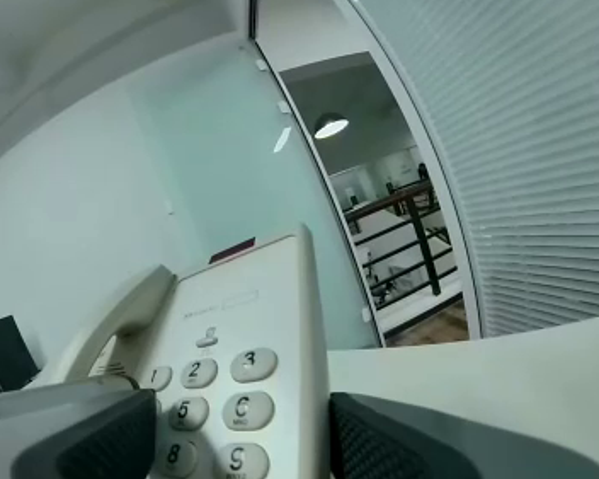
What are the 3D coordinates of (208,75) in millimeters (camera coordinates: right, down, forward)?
(-542, -1082, 1469)

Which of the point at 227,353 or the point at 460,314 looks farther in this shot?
the point at 460,314

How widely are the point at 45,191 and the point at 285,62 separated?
198.8 cm

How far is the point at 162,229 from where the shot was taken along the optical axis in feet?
4.556

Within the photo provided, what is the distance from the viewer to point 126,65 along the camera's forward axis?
55.44 inches

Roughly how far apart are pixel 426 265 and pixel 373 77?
254.3 centimetres

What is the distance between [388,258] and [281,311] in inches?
87.39

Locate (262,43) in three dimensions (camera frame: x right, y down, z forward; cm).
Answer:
(-19.5, -138.9, 159.7)

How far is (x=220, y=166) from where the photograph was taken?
4.778 feet

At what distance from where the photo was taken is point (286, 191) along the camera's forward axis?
1.520 m

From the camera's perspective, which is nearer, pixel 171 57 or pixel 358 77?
pixel 171 57

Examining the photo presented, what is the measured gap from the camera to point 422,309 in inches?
75.79

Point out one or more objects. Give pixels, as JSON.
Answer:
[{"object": "keys", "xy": [239, 462]}]

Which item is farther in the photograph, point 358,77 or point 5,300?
point 358,77

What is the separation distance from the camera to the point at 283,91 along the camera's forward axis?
1551 mm

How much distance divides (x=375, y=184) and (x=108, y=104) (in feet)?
11.957

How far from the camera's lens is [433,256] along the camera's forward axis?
6.802 ft

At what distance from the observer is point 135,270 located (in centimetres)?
134.7
